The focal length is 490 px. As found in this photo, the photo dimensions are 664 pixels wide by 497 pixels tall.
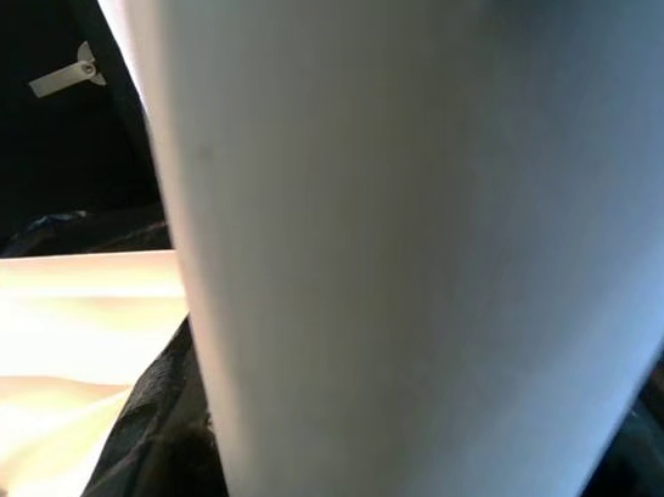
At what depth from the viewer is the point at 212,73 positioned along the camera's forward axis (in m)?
0.046

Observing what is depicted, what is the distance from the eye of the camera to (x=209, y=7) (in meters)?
0.042

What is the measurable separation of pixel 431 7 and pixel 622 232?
1.29 inches

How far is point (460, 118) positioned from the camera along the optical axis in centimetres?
4.6

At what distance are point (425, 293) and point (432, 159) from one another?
0.048ft

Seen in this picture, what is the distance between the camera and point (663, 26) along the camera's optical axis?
44mm

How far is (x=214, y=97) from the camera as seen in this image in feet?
0.154

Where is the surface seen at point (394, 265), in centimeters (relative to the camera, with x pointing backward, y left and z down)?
(-5.3, -0.7, 0.2)

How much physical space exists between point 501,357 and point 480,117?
0.028 meters

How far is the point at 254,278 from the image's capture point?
2.21 inches

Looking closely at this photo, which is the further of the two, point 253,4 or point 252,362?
point 252,362

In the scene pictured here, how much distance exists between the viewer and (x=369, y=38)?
0.147ft

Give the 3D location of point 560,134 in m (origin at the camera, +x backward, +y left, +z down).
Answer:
(-0.047, -0.022, -0.011)

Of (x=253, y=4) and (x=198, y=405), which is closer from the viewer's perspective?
(x=253, y=4)

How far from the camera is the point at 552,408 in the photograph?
0.203ft

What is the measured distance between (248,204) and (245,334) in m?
0.019

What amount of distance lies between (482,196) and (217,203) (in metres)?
0.027

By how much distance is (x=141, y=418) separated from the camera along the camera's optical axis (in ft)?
0.202

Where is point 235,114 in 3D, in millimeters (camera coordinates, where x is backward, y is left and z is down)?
(-47, 9, -13)
